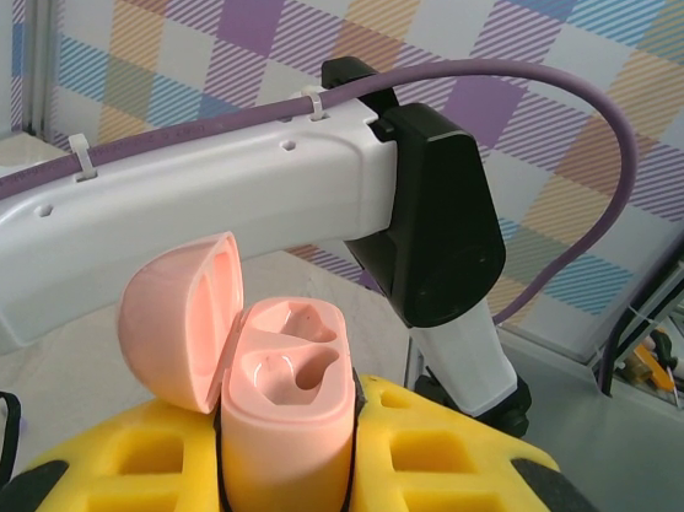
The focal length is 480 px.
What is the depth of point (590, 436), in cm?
62.1
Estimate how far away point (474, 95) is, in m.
0.65
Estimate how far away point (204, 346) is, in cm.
7.2
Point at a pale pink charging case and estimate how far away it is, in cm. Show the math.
Pixel: (275, 359)
Endpoints: (170, 251), (345, 492)
Size in the image = √((345 - 170)² + (492 - 251)²) = 298 px
Physical size ≈ 4.5 cm
Depth = focal length · physical size / size in the image = 480 · 4.5 / 298 = 7.2 cm
